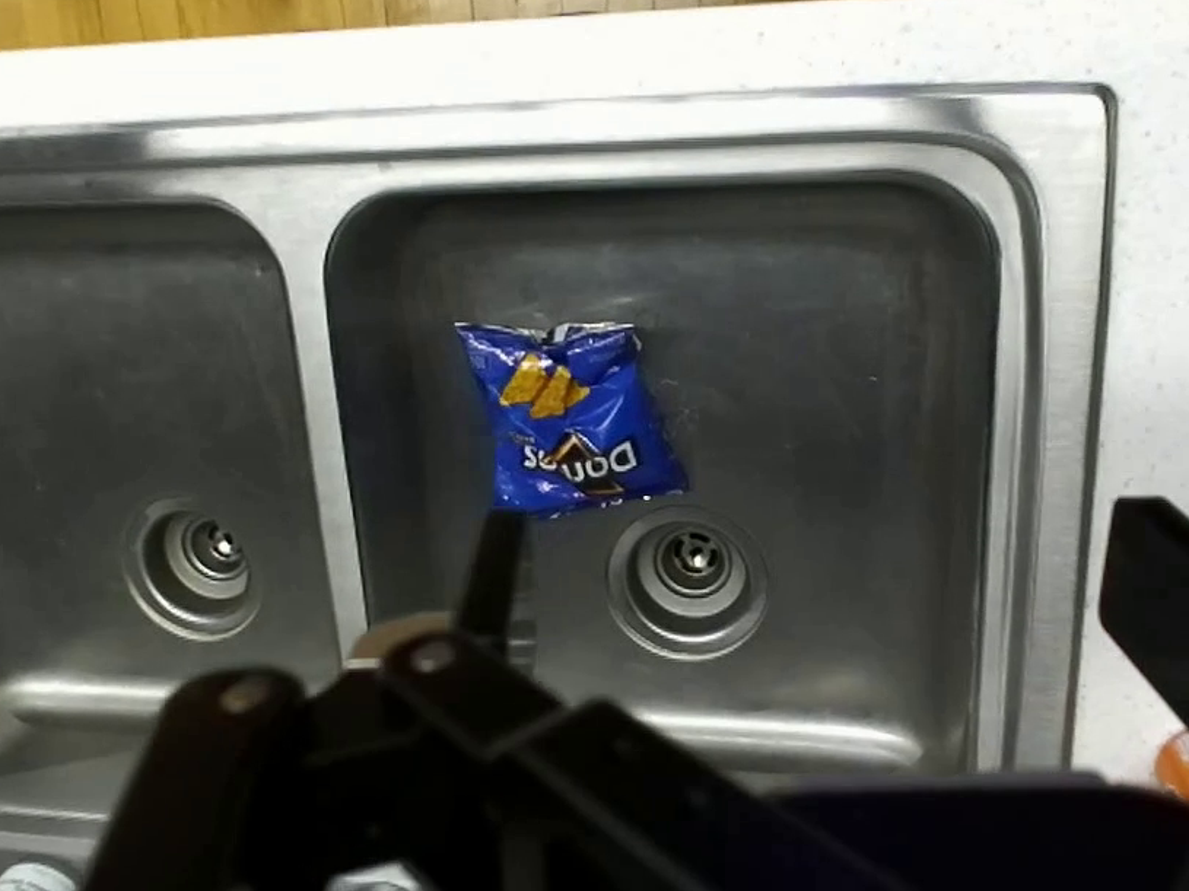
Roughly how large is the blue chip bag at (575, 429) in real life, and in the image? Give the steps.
Physical size ~ 11.7 cm
Edge pixels: (554, 328), (592, 505)
Size in the image = sqrt((592 - 554)**2 + (505 - 328)**2) = 181 px
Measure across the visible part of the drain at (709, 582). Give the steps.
Physical size ~ 11.1 cm
Edge pixels: (609, 582), (765, 582)
Size in the image = 765 - 609 = 156 px
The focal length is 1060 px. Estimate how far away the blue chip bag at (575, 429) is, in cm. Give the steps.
Depth = focal length * physical size / size in the image = 1060 * 11.7 / 181 = 68.5 cm
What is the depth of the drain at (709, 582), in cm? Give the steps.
Depth = focal length * physical size / size in the image = 1060 * 11.1 / 156 = 75.4 cm
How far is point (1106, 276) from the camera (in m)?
0.513
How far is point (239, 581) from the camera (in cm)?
83.4
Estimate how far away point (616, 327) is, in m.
0.651
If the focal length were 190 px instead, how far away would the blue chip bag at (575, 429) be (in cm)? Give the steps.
Depth = focal length * physical size / size in the image = 190 * 11.7 / 181 = 12.3 cm
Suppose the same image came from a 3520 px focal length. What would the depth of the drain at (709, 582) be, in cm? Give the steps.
Depth = focal length * physical size / size in the image = 3520 * 11.1 / 156 = 250.5 cm
